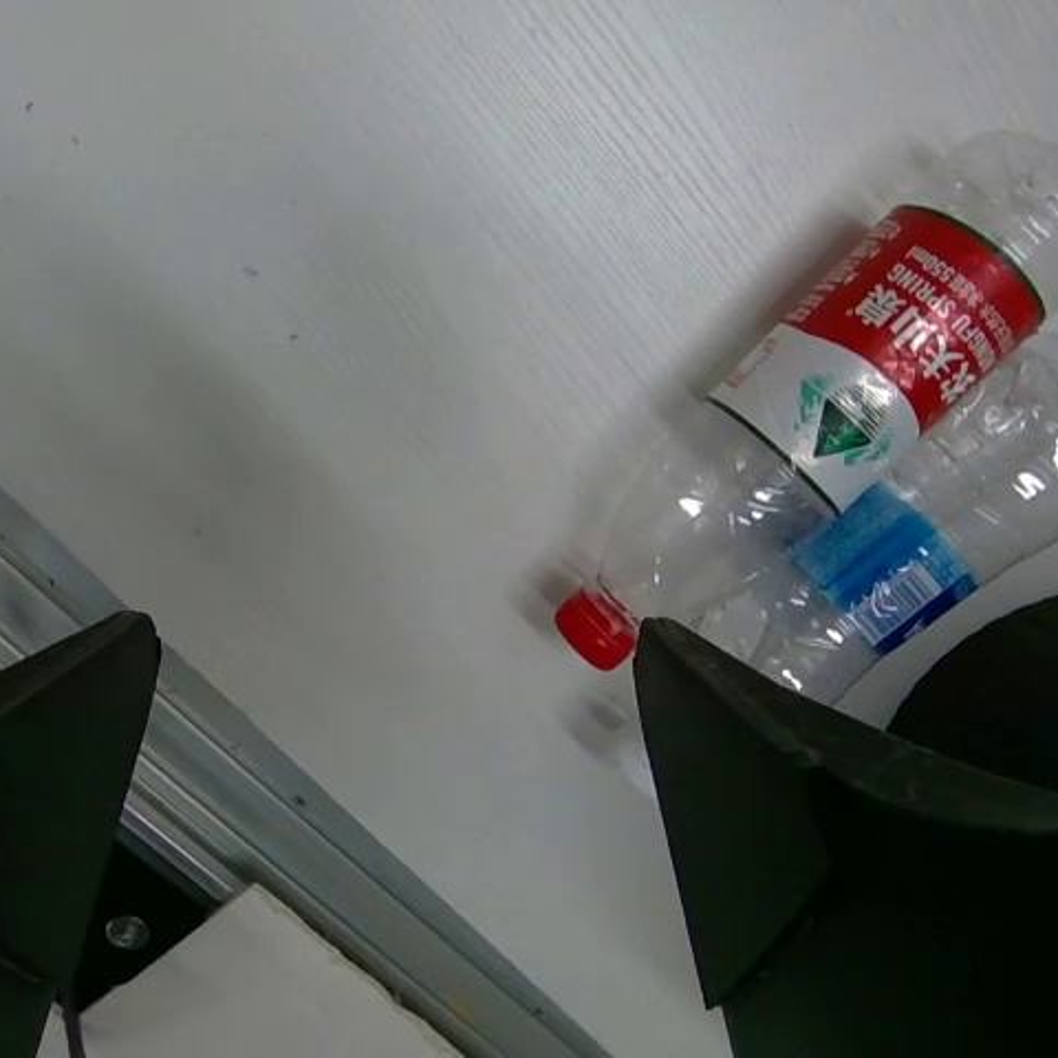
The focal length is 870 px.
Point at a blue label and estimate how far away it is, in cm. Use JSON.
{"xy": [882, 563], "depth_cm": 30.7}
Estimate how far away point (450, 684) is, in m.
0.381
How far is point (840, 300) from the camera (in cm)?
28.9
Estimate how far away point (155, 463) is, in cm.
34.4
